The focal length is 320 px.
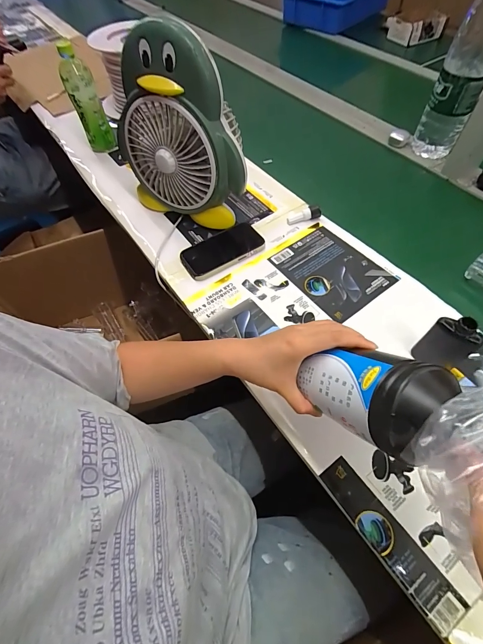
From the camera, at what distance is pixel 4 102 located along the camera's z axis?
102.4cm

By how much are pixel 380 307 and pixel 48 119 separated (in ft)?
3.515

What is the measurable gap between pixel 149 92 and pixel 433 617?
0.761 m

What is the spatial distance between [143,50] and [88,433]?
1.719 feet

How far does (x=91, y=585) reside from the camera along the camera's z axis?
0.728ft

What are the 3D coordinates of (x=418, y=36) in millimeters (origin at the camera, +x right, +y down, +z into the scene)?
(583, -940, 1050)

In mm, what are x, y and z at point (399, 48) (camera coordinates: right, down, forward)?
(545, -941, 1099)

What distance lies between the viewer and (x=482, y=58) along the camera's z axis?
0.606 m

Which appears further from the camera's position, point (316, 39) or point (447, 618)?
point (316, 39)

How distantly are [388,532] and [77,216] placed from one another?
4.589 feet

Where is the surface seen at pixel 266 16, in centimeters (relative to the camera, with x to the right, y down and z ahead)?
(11.5, -141.2, 148.0)

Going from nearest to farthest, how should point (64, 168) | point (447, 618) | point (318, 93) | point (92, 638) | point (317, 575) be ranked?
point (92, 638) < point (447, 618) < point (317, 575) < point (318, 93) < point (64, 168)

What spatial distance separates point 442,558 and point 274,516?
28.0 cm

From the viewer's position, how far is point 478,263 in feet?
1.723

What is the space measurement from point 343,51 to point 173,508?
156.8 centimetres

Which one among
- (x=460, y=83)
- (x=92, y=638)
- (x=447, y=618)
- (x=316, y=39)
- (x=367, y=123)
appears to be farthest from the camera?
(x=316, y=39)

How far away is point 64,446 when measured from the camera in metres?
0.260

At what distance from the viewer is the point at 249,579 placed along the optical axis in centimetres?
43.6

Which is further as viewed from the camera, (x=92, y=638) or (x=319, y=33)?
(x=319, y=33)

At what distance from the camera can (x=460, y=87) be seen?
2.004 ft

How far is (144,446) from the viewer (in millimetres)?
314

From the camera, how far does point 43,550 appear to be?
0.210 m

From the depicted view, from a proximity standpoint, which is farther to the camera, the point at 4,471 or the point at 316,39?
the point at 316,39
